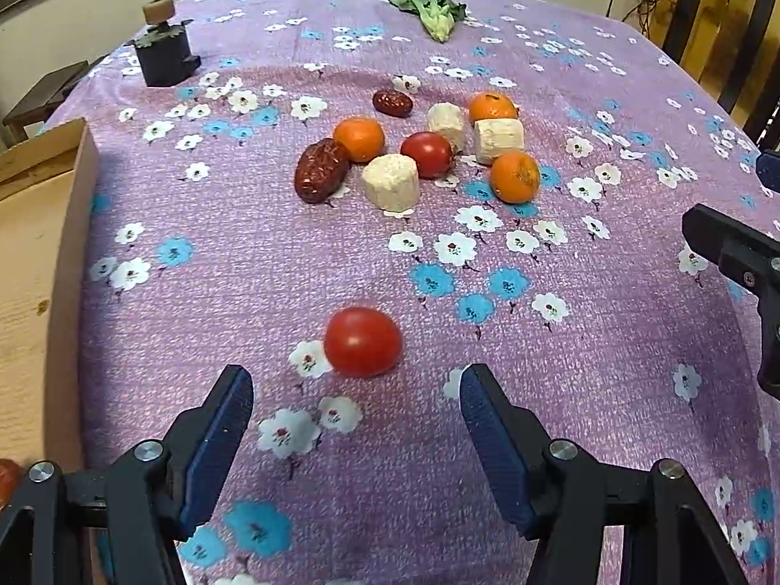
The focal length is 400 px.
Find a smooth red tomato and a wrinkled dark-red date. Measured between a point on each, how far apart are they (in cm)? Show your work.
Smooth red tomato: at (362, 338), depth ≈ 15.6 cm
Wrinkled dark-red date: at (323, 166), depth ≈ 22.4 cm
Offset in the image plane ≈ 8.9 cm
Depth offset = 22.4 - 15.6 = 6.8 cm
Straight-line distance = √(offset in the image plane² + depth offset²) = √(8.9² + 6.8²) = 11.2 cm
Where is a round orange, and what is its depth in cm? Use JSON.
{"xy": [512, 172], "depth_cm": 21.8}
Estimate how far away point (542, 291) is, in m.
0.20
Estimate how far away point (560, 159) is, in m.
0.26
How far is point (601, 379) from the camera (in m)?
0.16
